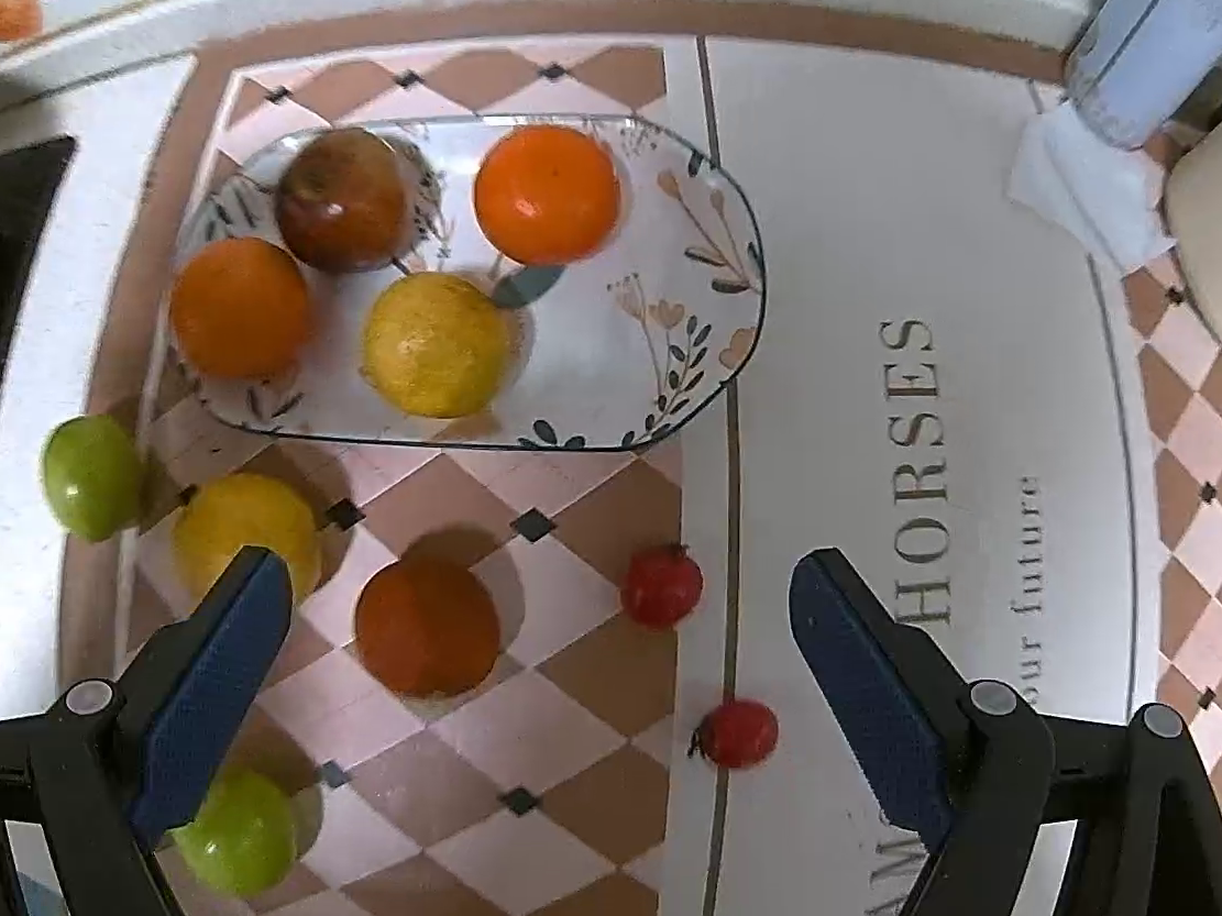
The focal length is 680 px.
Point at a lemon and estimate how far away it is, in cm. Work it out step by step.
Position in the image: (435, 343)
Endpoints: (362, 345), (508, 345)
Span in pixels = 508 - 362 = 146 px
Real span ~ 5.5 cm
Depth = focal length * real span / span in pixels = 680 * 5.5 / 146 = 25.6 cm
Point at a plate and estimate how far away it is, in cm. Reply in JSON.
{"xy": [625, 339], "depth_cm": 28.9}
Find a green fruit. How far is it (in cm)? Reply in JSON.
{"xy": [87, 458], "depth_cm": 25.9}
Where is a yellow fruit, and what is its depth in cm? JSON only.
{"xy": [233, 512], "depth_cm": 23.6}
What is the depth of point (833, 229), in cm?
30.5
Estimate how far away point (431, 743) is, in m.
0.252
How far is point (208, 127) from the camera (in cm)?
36.7
